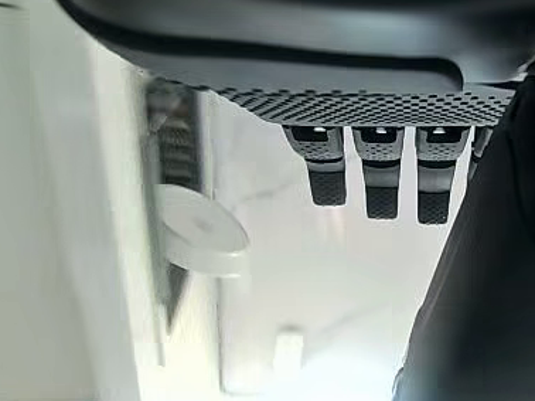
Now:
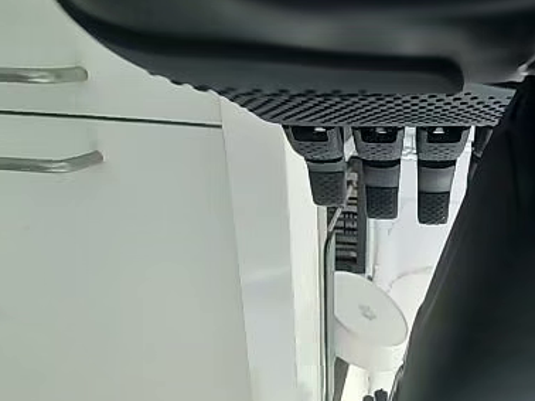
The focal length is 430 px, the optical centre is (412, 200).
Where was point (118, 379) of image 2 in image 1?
out of view
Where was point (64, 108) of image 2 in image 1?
out of view
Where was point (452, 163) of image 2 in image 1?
on the gripper
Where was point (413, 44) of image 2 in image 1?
on the gripper
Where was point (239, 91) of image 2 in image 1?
on the gripper
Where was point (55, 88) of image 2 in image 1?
out of view
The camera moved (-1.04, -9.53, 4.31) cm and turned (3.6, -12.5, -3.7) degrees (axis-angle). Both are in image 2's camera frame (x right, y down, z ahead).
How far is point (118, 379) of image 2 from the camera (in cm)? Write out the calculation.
Match in image 1: out of view, so can't triangulate
Depth ≈ 43.0 cm
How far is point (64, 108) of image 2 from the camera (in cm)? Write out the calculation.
Match in image 1: out of view, so can't triangulate
Depth ≈ 32.3 cm
